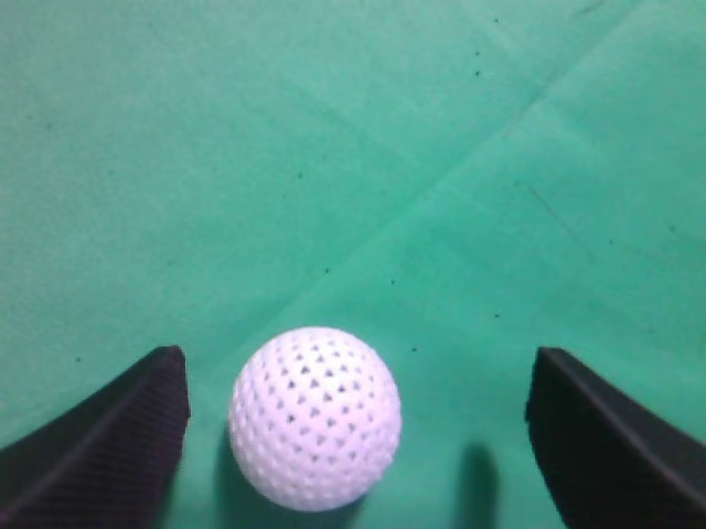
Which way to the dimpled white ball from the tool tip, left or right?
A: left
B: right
A
